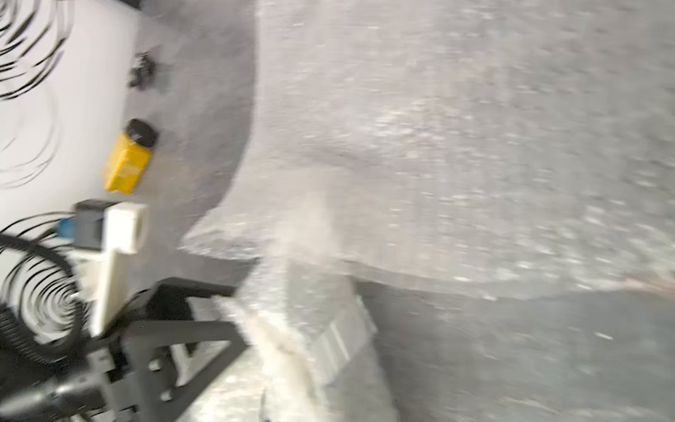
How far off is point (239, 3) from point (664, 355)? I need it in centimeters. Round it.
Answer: 45
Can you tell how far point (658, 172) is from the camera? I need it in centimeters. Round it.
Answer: 20
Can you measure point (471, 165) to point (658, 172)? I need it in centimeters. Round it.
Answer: 8
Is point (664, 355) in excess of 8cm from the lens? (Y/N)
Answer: Y
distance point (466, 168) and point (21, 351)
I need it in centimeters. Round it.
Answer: 30
